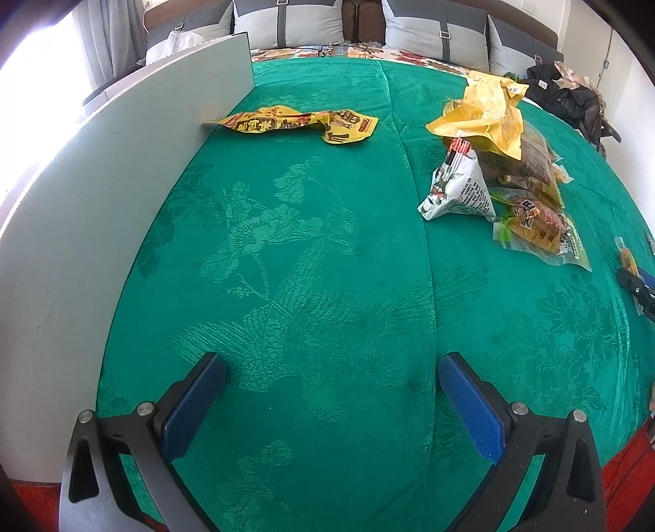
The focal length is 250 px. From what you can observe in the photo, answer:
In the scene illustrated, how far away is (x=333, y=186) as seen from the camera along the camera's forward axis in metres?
0.167

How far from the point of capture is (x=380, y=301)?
0.126 metres

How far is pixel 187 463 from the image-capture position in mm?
85

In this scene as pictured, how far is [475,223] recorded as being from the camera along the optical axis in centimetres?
15.2

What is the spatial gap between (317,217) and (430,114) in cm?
22.2

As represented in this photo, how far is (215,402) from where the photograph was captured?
10.2cm

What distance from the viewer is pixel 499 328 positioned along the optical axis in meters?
0.117

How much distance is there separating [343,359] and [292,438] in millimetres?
44

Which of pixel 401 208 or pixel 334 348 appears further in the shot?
pixel 401 208

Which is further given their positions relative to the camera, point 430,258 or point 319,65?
point 319,65

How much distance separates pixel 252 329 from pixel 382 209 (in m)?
0.107

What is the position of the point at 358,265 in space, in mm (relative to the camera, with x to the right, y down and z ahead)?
(15, -9, 137)

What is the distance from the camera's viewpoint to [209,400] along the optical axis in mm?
89

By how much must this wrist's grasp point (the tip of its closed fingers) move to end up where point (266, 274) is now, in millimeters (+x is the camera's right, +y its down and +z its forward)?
(-35, -38, 4)

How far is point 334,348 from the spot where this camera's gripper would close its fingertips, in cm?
1.5

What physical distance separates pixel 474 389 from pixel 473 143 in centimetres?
13.7

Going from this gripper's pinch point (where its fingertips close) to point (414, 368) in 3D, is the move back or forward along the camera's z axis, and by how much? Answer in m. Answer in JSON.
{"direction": "back", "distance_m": 0.021}

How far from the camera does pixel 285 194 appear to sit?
0.164 m

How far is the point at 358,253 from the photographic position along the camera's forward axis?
140 mm

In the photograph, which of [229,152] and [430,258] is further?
[229,152]

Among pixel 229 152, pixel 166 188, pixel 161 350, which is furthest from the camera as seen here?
pixel 229 152

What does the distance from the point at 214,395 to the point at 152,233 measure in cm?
13.2

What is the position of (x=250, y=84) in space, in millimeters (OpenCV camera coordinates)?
(-119, -293, 276)

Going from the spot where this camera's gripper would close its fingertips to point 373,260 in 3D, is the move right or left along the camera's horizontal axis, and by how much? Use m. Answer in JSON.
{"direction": "right", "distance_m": 0.024}

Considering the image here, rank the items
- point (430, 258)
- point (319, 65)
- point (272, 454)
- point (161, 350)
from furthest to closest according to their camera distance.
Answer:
point (319, 65) → point (430, 258) → point (161, 350) → point (272, 454)

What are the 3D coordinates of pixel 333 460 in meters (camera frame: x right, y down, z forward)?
(0.001, 0.079, 0.091)

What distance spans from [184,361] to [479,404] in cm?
13.4
